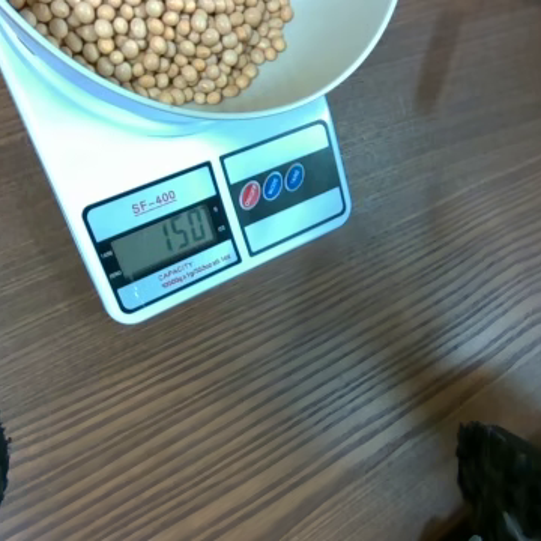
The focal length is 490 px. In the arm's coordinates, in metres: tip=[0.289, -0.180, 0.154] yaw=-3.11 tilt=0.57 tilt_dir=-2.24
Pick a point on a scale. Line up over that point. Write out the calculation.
Scale: pixel (194, 196)
Going straight down, the gripper lands at: (116, 327)
Error right in the image ≈ 0.035 m
Error up in the image ≈ 0.067 m
Image right, in the arm's axes = (cos(yaw), sin(yaw)) = (cos(-3.11), sin(-3.11)) = (-1.000, -0.032)
Image up, in the arm's axes = (-sin(yaw), cos(yaw)) = (0.032, -1.000)
Move = error right × image right + error up × image up = 0.035 × (-1.000, -0.032) + 0.067 × (0.032, -1.000) = (-0.033, -0.068) m
Goal = tip + move = (0.289, -0.180) + (-0.033, -0.068) = (0.256, -0.248) m
Distance to move = √((-0.033)² + (-0.068)²) = 0.076 m
Lined up before the move (within 0.02 m)? 0.076 ≥ 0.02, so no
